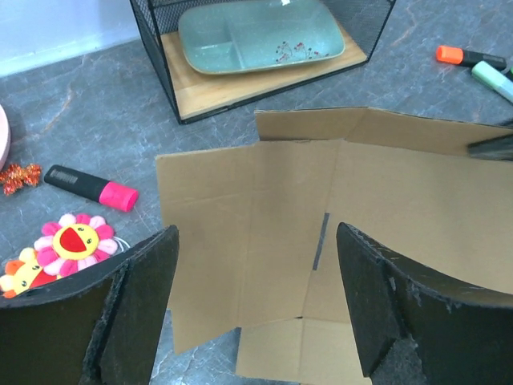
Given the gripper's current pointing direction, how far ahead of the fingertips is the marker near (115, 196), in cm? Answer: 13.2
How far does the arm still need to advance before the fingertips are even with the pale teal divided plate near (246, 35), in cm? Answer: 37.2
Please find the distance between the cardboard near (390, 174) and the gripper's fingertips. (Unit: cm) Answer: 12.2
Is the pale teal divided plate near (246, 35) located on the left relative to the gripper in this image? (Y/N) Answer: Y.
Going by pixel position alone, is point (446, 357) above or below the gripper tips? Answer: Below.
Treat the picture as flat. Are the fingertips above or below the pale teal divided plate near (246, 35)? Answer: Below.
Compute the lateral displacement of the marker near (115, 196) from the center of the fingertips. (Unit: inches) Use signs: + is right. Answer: -6.1
